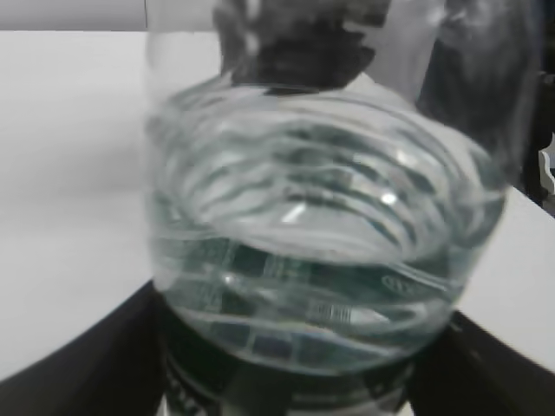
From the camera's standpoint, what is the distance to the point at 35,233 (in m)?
0.193

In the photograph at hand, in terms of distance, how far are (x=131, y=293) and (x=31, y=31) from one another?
1.303ft

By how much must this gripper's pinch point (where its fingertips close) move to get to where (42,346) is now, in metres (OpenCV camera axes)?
(-0.082, 0.020, 0.027)

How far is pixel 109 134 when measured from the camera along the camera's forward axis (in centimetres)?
27.5

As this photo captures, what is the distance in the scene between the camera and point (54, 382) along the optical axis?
2.73 inches

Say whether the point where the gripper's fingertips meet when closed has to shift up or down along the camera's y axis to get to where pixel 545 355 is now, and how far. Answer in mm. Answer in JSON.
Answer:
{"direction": "down", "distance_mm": 30}

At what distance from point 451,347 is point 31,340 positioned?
0.137 meters

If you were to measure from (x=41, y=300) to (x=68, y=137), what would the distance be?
136mm

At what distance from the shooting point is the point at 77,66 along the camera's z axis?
1.226ft

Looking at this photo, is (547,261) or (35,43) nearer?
(547,261)

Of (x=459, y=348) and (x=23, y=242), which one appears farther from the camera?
(x=23, y=242)

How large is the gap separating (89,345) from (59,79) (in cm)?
32.0

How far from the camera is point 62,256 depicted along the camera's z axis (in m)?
0.183

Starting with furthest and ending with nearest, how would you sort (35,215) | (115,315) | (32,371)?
(35,215) > (115,315) > (32,371)

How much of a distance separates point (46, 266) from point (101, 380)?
0.122 meters

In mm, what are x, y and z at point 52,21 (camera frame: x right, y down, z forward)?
(-254, -195, 485)

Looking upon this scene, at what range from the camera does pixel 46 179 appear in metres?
0.229

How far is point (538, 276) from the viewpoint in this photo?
20.2 cm

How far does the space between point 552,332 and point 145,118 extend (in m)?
0.262

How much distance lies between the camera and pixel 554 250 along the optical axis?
22.0 centimetres

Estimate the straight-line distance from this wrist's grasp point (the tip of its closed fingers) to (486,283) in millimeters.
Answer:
118

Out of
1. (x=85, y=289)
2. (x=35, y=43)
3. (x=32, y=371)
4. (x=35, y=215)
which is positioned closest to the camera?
(x=32, y=371)

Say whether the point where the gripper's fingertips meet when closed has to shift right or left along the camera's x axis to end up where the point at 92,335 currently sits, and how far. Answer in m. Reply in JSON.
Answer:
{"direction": "left", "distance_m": 0.039}

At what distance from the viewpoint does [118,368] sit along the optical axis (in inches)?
3.21

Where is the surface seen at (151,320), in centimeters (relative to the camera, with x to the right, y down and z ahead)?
(-2.9, 2.9, 9.8)

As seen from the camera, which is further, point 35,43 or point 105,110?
point 35,43

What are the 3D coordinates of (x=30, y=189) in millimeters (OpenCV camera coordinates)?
(-127, -2, 221)
